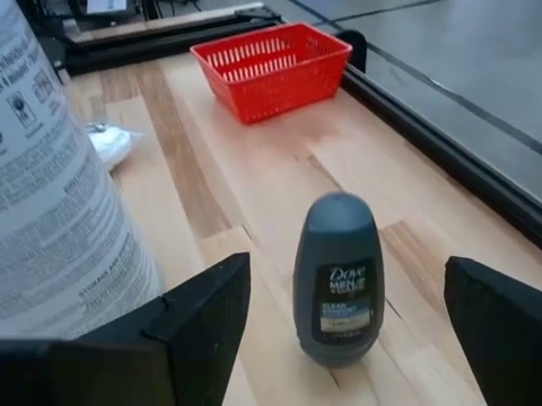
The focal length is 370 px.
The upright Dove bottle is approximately 4.2 cm in width.
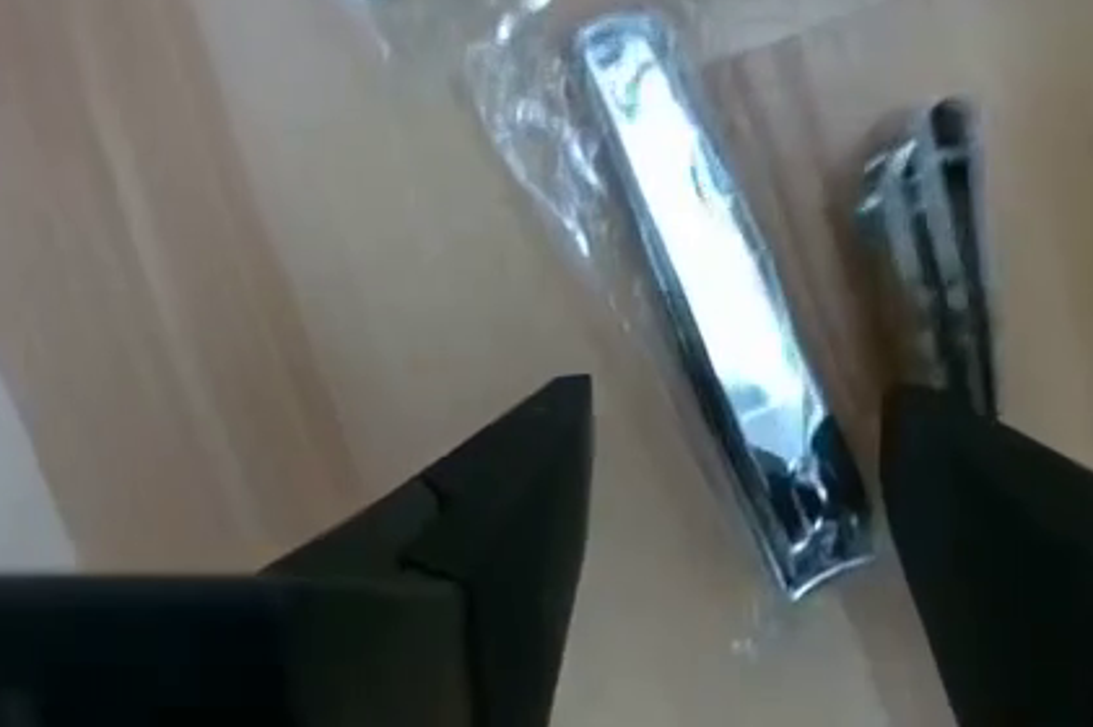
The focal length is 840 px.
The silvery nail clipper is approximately 1.6 cm in width.
